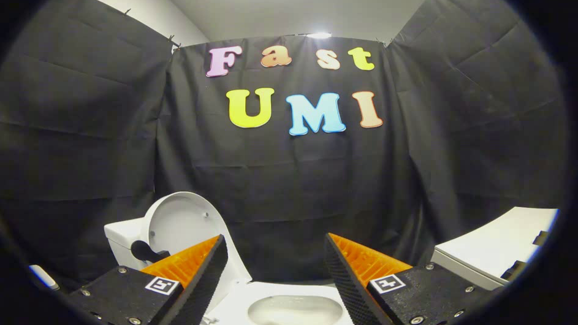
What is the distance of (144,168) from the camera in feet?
3.32

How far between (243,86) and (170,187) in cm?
90.2

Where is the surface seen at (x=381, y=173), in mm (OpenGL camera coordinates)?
(599, -89, -1204)

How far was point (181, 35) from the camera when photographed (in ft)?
4.97

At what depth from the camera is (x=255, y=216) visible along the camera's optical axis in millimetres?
1110

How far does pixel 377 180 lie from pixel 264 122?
83.6 centimetres

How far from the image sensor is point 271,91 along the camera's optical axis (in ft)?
4.13

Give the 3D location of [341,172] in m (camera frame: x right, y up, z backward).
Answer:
(0.317, -0.068, -1.193)

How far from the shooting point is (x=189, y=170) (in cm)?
111.3

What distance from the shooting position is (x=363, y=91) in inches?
51.05

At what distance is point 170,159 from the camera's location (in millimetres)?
1101

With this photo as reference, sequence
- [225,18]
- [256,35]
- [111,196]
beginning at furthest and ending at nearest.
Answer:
[256,35], [225,18], [111,196]

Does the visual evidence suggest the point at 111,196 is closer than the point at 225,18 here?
Yes

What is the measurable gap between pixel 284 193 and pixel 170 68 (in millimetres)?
1344

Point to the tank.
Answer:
(123, 237)

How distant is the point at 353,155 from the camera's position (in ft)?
3.98

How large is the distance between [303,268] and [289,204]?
0.49 metres

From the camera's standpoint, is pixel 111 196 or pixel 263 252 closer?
pixel 111 196

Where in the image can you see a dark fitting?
(142, 252)
